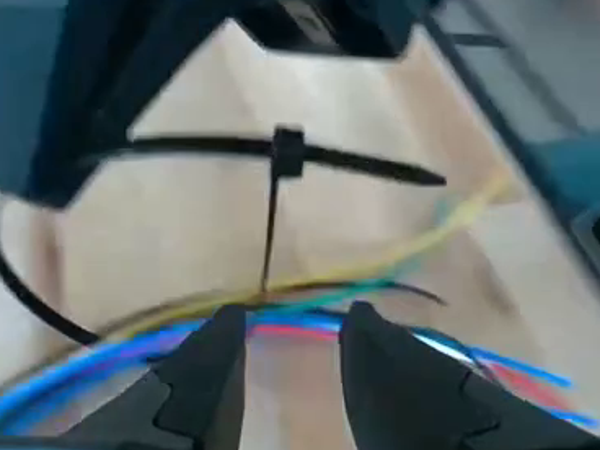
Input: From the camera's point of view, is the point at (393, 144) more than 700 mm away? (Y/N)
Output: N
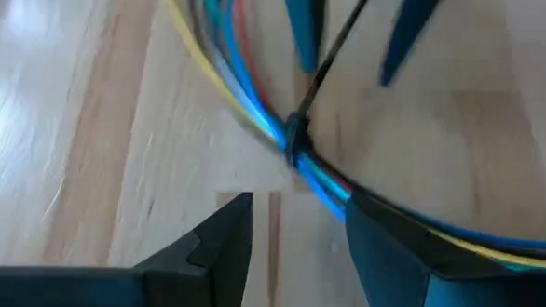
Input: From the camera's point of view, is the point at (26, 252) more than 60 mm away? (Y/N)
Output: Y
